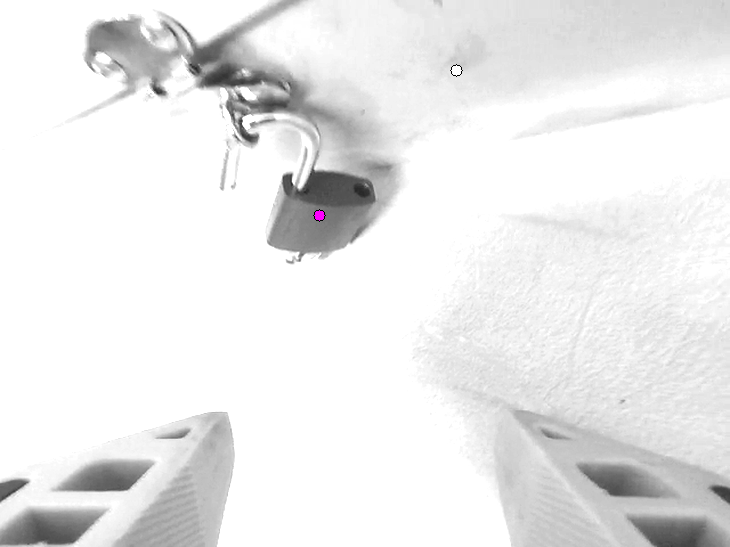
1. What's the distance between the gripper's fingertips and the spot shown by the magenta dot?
Around 54 mm, I'd say.
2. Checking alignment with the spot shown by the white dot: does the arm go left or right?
Looks like right.
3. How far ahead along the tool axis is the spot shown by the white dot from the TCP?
That'd be 25 mm.
